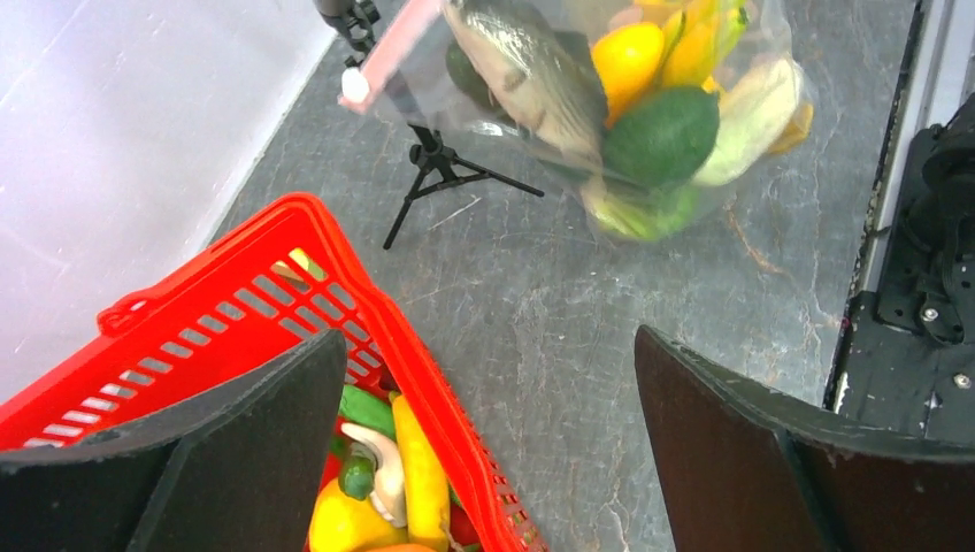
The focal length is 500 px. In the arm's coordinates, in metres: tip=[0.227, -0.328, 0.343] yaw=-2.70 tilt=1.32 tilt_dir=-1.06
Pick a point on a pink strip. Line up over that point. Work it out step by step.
Pink strip: pixel (411, 28)
Where the gripper would land: (590, 446)
Offset right in the picture ≈ -0.053 m
Offset up in the picture ≈ 0.192 m
Picture right, in the arm's axes = (cos(yaw), sin(yaw)) = (cos(-2.70), sin(-2.70)) = (-0.904, -0.427)
Picture up, in the arm's axes = (-sin(yaw), cos(yaw)) = (0.427, -0.904)
Move = offset right · picture right + offset up · picture up = -0.053 · (-0.904, -0.427) + 0.192 · (0.427, -0.904) = (0.130, -0.151) m
Goal = tip + move = (0.227, -0.328) + (0.130, -0.151) = (0.357, -0.479) m
Length of the move = √(0.130² + (-0.151)²) = 0.199 m
Lined up before the move (within 0.02 m)? 0.199 ≥ 0.02, so no
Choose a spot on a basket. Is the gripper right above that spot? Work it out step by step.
Basket: pixel (120, 382)
Where the gripper would land: (590, 446)
Offset right in the picture ≈ -0.296 m
Offset up in the picture ≈ 0.031 m
Picture right, in the arm's axes = (cos(yaw), sin(yaw)) = (cos(-2.70), sin(-2.70)) = (-0.904, -0.427)
Picture up, in the arm's axes = (-sin(yaw), cos(yaw)) = (0.427, -0.904)
Move = offset right · picture right + offset up · picture up = -0.296 · (-0.904, -0.427) + 0.031 · (0.427, -0.904) = (0.281, 0.098) m
Goal = tip + move = (0.227, -0.328) + (0.281, 0.098) = (0.508, -0.230) m
Length of the move = √(0.281² + 0.098²) = 0.298 m
Lined up (within 0.02 m)? 0.298 ≥ 0.02, so no
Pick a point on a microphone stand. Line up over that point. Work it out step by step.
Microphone stand: pixel (431, 155)
Where the gripper would land: (590, 446)
Offset right in the picture ≈ -0.130 m
Offset up in the picture ≈ 0.280 m
Picture right, in the arm's axes = (cos(yaw), sin(yaw)) = (cos(-2.70), sin(-2.70)) = (-0.904, -0.427)
Picture up, in the arm's axes = (-sin(yaw), cos(yaw)) = (0.427, -0.904)
Move = offset right · picture right + offset up · picture up = -0.130 · (-0.904, -0.427) + 0.280 · (0.427, -0.904) = (0.237, -0.198) m
Goal = tip + move = (0.227, -0.328) + (0.237, -0.198) = (0.464, -0.526) m
Length of the move = √(0.237² + (-0.198)²) = 0.309 m
Lined up before the move (within 0.02 m)? 0.309 ≥ 0.02, so no
